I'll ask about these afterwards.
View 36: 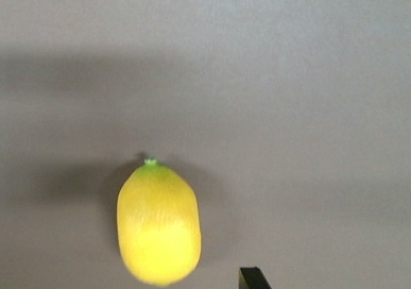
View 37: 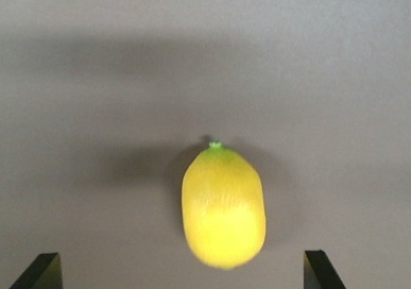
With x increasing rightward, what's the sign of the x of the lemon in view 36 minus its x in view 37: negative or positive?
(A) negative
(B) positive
(A) negative
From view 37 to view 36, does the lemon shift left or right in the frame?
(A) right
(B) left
(B) left
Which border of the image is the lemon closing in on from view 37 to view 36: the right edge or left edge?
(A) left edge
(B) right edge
(A) left edge
